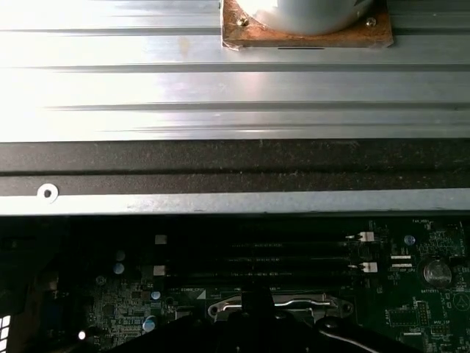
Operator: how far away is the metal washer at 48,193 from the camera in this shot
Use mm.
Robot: 72
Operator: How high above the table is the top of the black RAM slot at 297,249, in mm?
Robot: 24
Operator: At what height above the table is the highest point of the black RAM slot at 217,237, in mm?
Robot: 22
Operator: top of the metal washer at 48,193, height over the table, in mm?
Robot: 168
